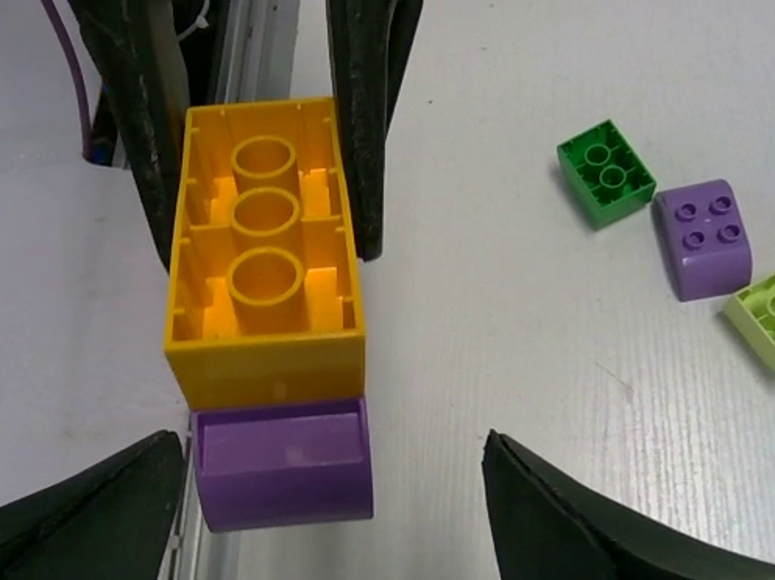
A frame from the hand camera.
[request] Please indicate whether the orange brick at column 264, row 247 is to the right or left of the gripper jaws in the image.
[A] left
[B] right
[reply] [A]
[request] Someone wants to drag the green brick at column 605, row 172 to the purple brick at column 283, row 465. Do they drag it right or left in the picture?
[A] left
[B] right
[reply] [A]
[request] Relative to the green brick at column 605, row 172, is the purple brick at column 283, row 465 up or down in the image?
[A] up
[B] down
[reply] [B]
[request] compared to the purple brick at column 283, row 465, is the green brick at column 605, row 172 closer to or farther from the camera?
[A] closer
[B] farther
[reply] [B]
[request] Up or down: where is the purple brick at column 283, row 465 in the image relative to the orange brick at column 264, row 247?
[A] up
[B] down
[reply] [B]
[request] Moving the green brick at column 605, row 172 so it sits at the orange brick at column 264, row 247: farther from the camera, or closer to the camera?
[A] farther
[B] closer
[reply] [B]
